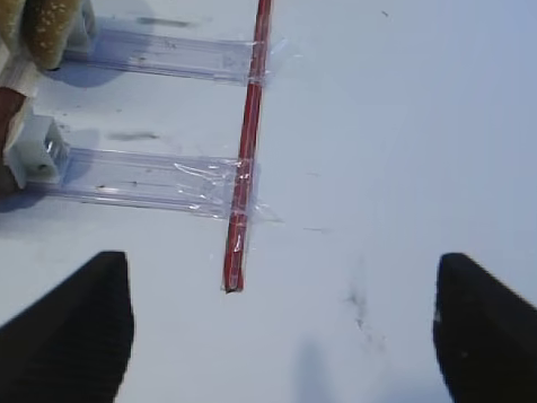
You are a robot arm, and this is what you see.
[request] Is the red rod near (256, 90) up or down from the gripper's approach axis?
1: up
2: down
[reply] 2
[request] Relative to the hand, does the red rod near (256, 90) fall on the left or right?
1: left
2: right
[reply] 1
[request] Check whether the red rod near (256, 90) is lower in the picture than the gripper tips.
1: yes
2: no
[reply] 2
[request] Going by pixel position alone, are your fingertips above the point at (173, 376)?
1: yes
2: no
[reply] 1
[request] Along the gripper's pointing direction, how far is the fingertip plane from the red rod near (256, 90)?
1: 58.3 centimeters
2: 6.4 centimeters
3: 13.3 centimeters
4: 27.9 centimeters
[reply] 4
